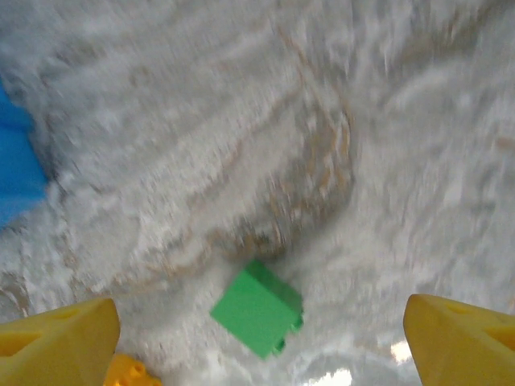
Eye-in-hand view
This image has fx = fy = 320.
The sideways direction that takes the gripper toward the orange brick at (129, 371) is left.
The vertical direction in the image that takes the gripper away from the orange brick at (129, 371) is up.
Horizontal move in the image needed to bring the green brick at (257, 306) to the orange brick at (129, 371): left.
In this shot, the vertical image direction of the orange brick at (129, 371) with respect to the green brick at (257, 306) is down.
